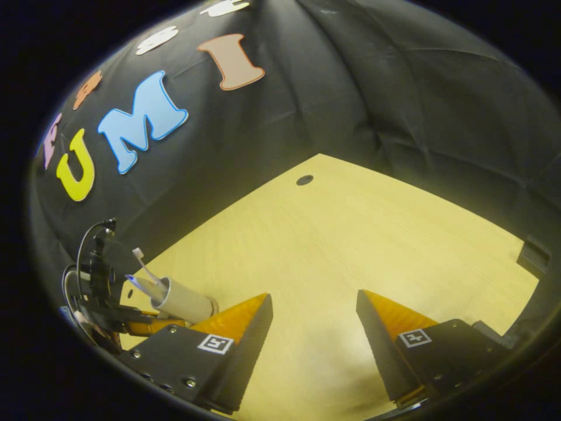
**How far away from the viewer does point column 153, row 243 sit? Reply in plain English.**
Roughly 66.9 cm from the viewpoint.

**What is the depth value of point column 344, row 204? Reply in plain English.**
39.3 cm from the camera.

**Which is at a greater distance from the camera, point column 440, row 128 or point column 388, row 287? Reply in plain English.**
The farther one is point column 440, row 128.

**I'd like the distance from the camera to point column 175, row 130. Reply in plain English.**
Looks like 50.7 cm.

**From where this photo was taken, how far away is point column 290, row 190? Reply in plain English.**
Looks like 56.4 cm.

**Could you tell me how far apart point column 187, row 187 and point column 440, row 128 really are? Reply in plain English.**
That's roughly 81.9 cm.

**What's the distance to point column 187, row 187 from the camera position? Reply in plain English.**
I'd say 62.1 cm.

